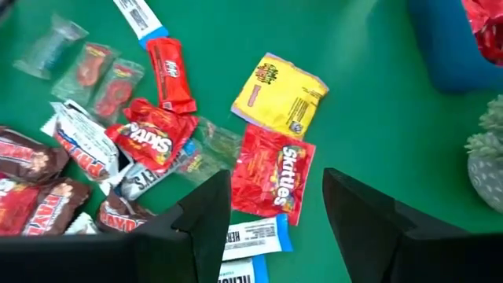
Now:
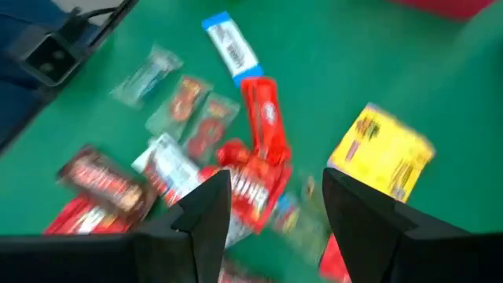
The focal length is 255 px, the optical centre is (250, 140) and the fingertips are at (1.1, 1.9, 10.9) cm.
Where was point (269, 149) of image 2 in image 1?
[174, 102]
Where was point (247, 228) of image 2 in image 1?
[155, 175]
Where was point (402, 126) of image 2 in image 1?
[298, 70]
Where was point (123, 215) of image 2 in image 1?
[33, 178]
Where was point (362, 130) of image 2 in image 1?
[261, 77]
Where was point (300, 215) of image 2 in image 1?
[204, 157]
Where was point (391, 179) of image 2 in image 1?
[288, 115]
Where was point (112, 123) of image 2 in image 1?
[18, 94]
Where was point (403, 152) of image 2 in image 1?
[299, 92]
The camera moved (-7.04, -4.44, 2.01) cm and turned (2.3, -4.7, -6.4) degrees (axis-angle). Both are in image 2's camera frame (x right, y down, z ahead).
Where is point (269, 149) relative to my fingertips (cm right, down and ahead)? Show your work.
Match in image 1: (174, 102)
Lens distortion: small
Without the rotation = (174, 102) rotated by (-2.3, 4.7, 6.4) degrees = (201, 106)
Parallax in x = 201 - 269 = -68 px
Pixels from centre = 201 - 250 = -49 px
Depth = (focal length * move right - pixels from centre * move ahead) / parallax = (255 * (-7.04) - (-49) * 2.01) / (-68) = (-1795.2 - (-98.49)) / (-68) = -1696.71 / (-68) = 25.0 cm
Right of the camera = (x - centre x) * depth / focal length = (269 - 250) * 25.0 / 255 = 1.9 cm
Down from the camera = (y - centre y) * depth / focal length = (149 - 140) * 25.0 / 255 = 0.9 cm
Offset = (right, down, depth) - fingertips = (1.9, 0.9, 25.0) - (1.1, 1.9, 10.9) = (0.8, -1.0, 14.1) cm
Would the fingertips close on that exact spot? no
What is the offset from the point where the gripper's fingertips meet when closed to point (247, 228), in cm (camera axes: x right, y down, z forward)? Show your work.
Match in image 1: (155, 175)
Lens distortion: small
Without the rotation = (155, 175) rotated by (-2.3, 4.7, 6.4) degrees = (174, 175)
Parallax in x = 174 - 247 = -73 px
Pixels from centre = 174 - 250 = -76 px
Depth = (focal length * move right - pixels from centre * move ahead) / parallax = (255 * (-7.04) - (-76) * 2.01) / (-73) = (-1795.2 - (-152.76)) / (-73) = -1642.44 / (-73) = 22.5 cm
Right of the camera = (x - centre x) * depth / focal length = (247 - 250) * 22.5 / 255 = -0.3 cm
Down from the camera = (y - centre y) * depth / focal length = (228 - 140) * 22.5 / 255 = 7.8 cm
Offset = (right, down, depth) - fingertips = (-0.3, 7.8, 22.5) - (1.1, 1.9, 10.9) = (-1.4, 5.9, 11.6) cm
Would the fingertips close on that exact spot? no
